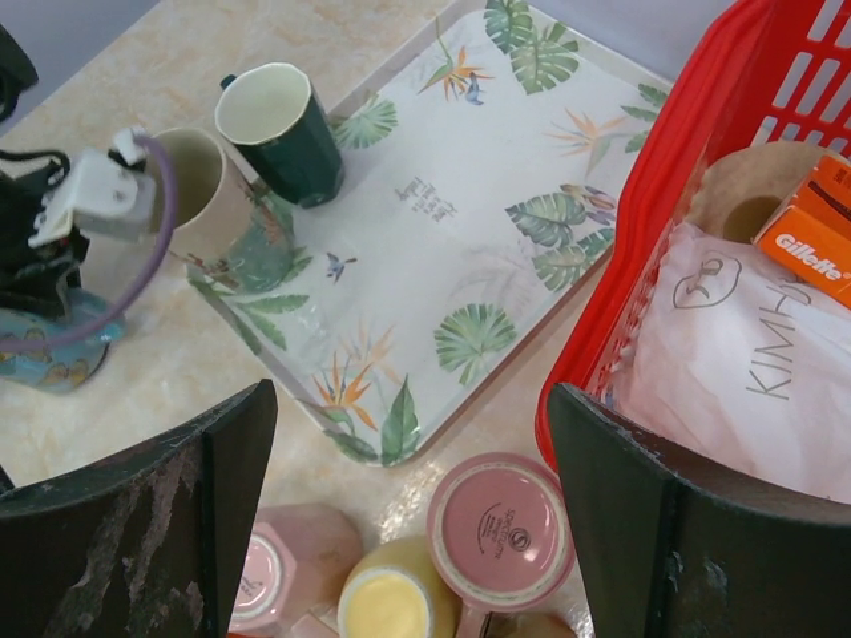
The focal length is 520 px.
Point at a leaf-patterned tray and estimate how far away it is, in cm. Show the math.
Location: (492, 142)
Edges: (282, 381), (597, 45)
Span in the image = √((597 - 282)² + (381 - 45)²) = 461 px
Actual span ≈ 45.0 cm
Distance = focal length × actual span / span in the image = 520 × 45.0 / 461 = 50.8 cm
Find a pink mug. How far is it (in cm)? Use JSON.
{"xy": [503, 552], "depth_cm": 29.0}
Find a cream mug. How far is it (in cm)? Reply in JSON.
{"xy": [396, 597], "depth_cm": 30.1}
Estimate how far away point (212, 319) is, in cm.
49.7
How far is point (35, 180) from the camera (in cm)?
34.9
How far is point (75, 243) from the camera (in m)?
0.343
